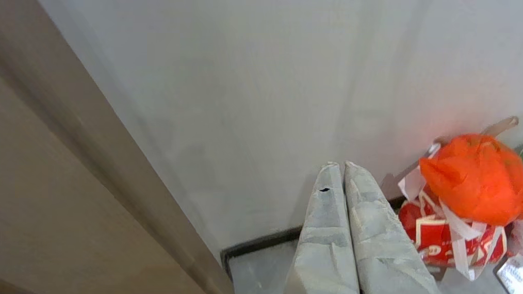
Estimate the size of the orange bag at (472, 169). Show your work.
Actual span ≈ 19.8 cm
Opposite edges: (454, 138), (506, 224)
Apparent span = √((506 - 454)² + (224 - 138)²) = 100 px
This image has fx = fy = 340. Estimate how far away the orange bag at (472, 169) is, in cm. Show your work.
Depth = focal length · actual span / apparent span = 340 · 19.8 / 100 = 67.3 cm
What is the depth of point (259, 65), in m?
0.47
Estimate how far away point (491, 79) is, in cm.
63.8
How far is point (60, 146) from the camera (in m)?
0.29
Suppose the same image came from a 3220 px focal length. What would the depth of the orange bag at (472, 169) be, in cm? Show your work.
Depth = focal length · actual span / apparent span = 3220 · 19.8 / 100 = 637.6 cm
